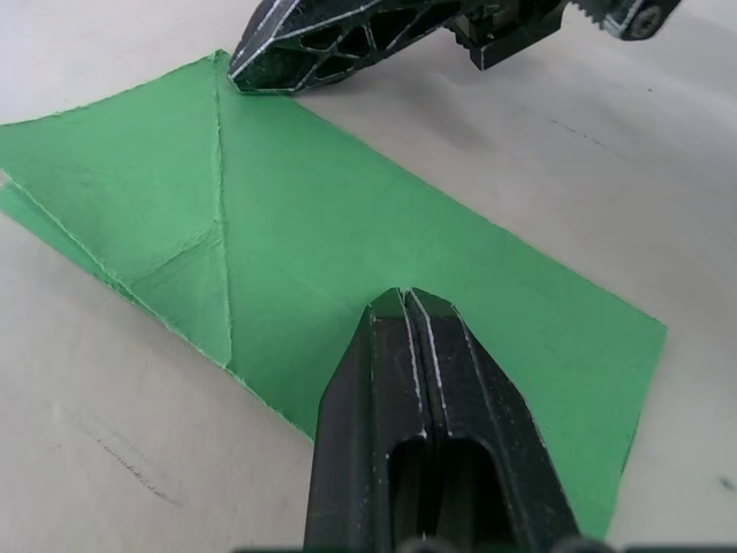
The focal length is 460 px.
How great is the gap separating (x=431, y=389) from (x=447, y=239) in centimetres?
5.9

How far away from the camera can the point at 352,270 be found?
10.6cm

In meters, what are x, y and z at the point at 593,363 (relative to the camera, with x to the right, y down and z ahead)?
(0.051, 0.020, 0.103)

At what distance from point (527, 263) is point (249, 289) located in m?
0.071

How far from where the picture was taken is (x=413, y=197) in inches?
4.90

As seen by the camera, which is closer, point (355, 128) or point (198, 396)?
point (198, 396)

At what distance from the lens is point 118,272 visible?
0.318 ft

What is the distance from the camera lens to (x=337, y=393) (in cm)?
6.5

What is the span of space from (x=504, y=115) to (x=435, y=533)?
12.9 cm

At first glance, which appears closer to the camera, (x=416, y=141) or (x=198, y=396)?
(x=198, y=396)

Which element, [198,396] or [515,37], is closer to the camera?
[198,396]

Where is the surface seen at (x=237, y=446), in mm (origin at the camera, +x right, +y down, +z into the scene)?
(-26, 34, 89)

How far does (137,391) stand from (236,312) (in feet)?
0.083

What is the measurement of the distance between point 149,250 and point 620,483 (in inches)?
4.34

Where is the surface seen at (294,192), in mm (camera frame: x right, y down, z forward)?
(-19, -21, 114)

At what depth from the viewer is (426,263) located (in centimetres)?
10.9

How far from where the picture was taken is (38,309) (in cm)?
9.7

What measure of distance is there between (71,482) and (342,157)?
0.097 meters

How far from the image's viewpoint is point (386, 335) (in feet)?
0.229

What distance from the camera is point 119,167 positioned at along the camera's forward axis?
0.109 m

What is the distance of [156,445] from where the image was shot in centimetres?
8.9
